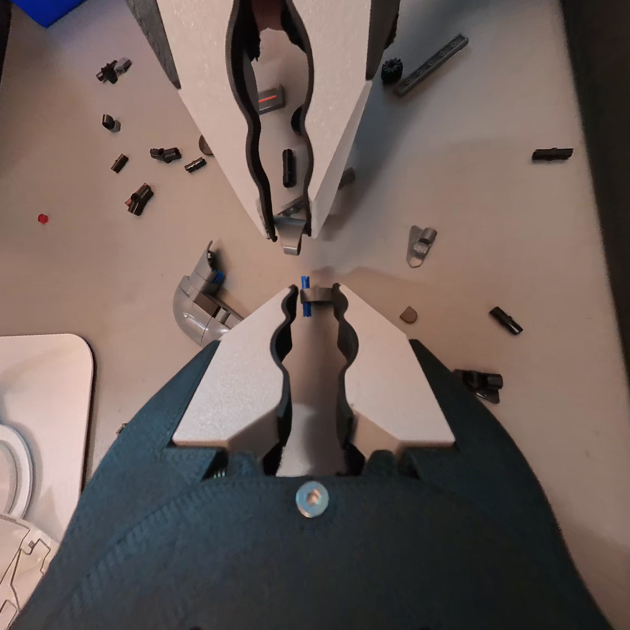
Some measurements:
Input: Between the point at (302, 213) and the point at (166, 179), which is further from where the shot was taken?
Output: The point at (166, 179)
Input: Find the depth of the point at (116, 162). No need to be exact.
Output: 22 cm
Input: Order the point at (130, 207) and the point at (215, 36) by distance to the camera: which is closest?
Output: The point at (215, 36)
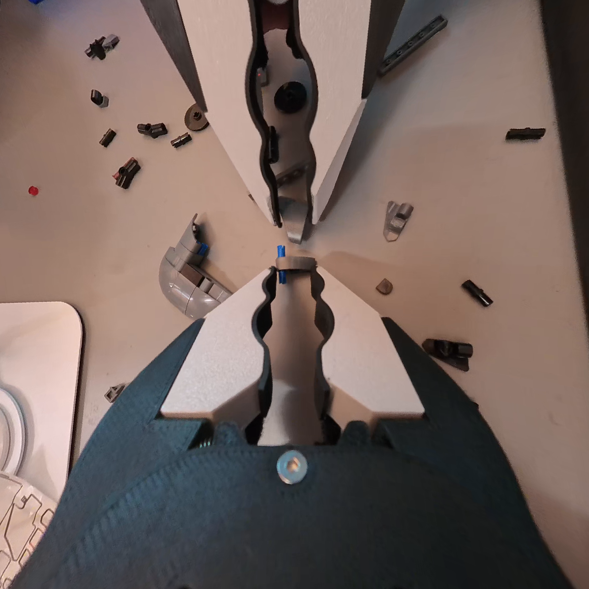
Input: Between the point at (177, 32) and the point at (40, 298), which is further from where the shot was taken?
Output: The point at (40, 298)
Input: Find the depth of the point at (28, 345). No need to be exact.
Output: 21 cm
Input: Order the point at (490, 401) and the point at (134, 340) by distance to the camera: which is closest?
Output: The point at (490, 401)
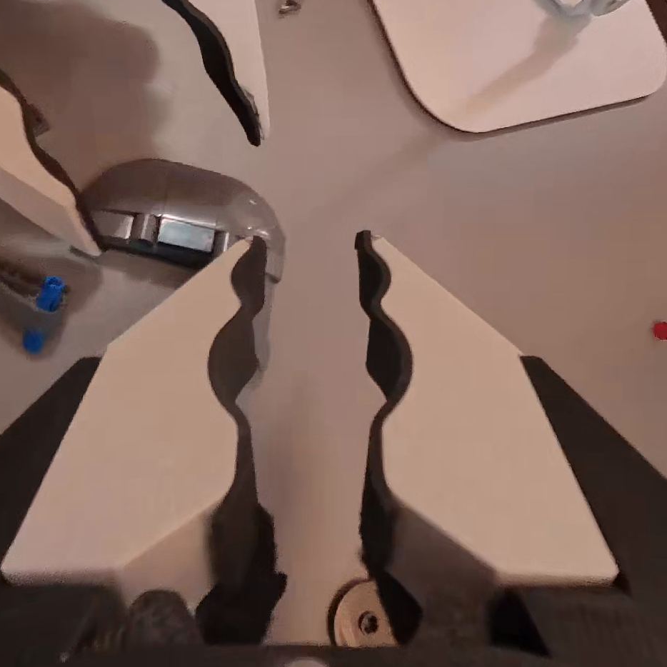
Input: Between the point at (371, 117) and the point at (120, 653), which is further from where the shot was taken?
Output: The point at (371, 117)
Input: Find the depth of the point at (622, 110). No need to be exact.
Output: 28 cm
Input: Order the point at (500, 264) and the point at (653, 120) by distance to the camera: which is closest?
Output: The point at (500, 264)
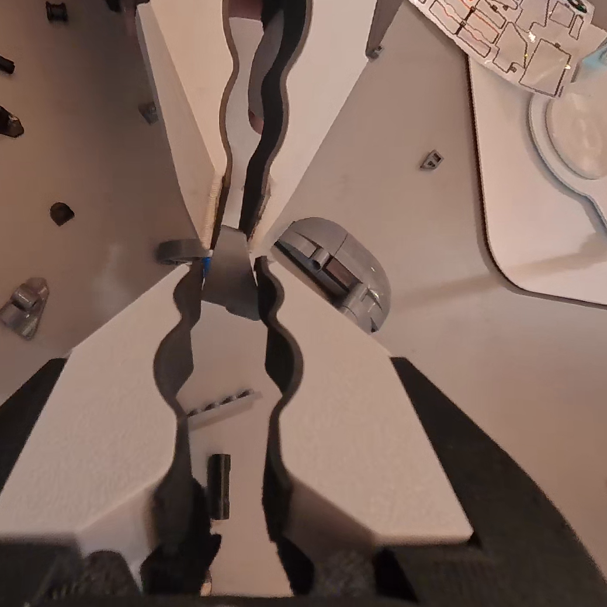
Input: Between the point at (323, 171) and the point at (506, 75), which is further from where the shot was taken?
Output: The point at (506, 75)
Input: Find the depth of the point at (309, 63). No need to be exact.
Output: 13 cm
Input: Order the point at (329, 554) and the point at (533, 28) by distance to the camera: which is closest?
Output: The point at (329, 554)
